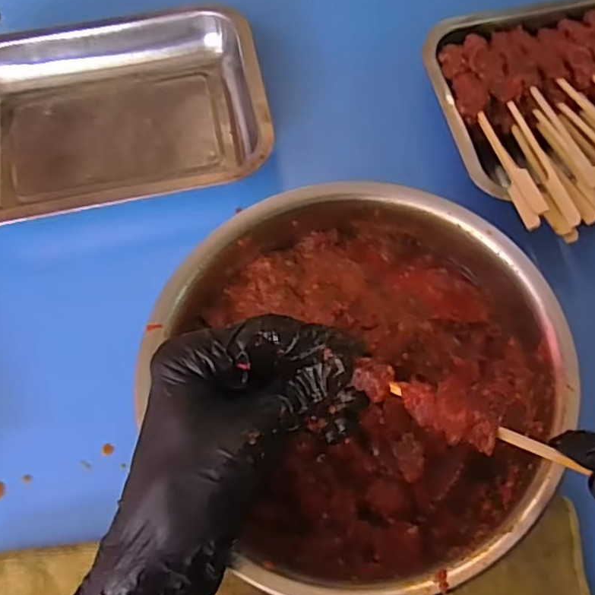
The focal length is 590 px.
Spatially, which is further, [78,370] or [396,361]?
[78,370]

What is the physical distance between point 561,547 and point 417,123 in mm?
347

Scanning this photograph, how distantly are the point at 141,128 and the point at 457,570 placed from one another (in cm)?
44.0

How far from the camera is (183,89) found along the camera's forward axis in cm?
54.3

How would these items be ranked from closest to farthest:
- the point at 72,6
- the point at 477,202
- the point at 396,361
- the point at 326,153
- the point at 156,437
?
the point at 156,437, the point at 396,361, the point at 477,202, the point at 326,153, the point at 72,6

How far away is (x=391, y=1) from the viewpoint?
0.598 metres

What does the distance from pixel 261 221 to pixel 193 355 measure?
12.5 cm

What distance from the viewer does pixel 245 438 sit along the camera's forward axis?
246mm

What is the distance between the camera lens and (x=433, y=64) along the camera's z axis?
19.25 inches

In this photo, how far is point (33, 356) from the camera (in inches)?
19.45

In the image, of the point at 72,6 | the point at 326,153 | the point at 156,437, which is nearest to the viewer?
the point at 156,437

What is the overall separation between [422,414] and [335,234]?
0.524 feet

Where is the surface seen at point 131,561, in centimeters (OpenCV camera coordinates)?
(-6.5, 10.5, 23.5)

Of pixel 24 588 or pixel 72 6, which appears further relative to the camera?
pixel 72 6

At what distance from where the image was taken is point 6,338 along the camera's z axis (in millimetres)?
476

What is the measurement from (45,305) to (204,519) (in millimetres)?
323

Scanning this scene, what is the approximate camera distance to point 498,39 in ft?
1.638

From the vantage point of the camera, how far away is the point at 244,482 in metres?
0.246

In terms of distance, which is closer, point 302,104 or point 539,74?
point 539,74

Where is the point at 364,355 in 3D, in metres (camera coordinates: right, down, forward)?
(0.032, 0.027, 0.274)

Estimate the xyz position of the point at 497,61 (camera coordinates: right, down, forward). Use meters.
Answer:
(0.161, -0.188, 0.470)

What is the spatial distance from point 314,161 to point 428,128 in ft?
0.331

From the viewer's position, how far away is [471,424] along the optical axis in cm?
24.6
